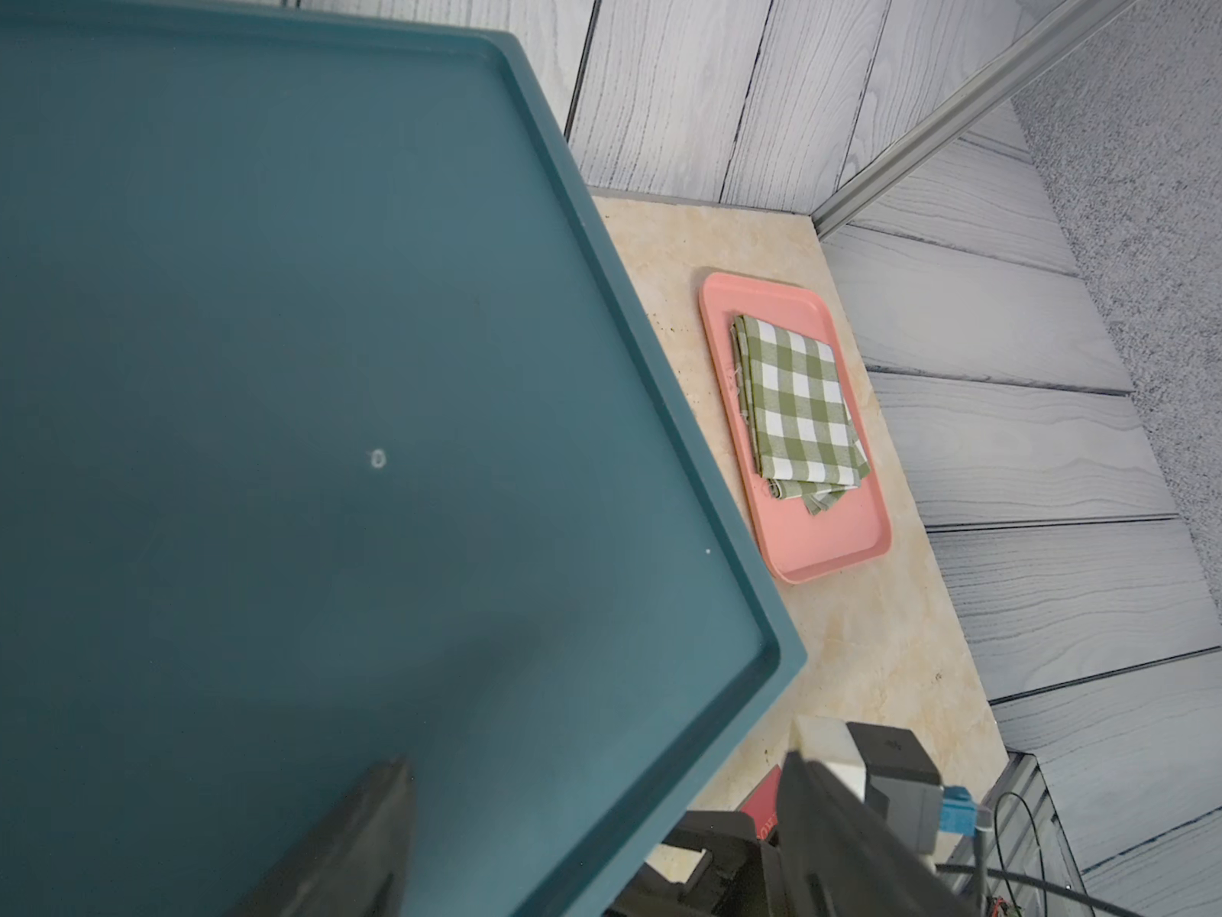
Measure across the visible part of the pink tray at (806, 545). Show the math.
Physical span ≈ 30.4 cm
Edges: (759, 280), (833, 570)
Span in pixels = √((833 − 759)² + (570 − 280)²) = 299 px
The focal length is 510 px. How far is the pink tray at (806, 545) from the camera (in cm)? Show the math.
Distance from the camera = focal length × physical span ÷ span in pixels = 510 × 30.4 ÷ 299 = 51.9 cm
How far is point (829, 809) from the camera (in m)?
0.077
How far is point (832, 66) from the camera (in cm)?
47.9
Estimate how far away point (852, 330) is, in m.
0.724
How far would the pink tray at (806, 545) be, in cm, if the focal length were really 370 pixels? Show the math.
Distance from the camera = focal length × physical span ÷ span in pixels = 370 × 30.4 ÷ 299 = 37.6 cm
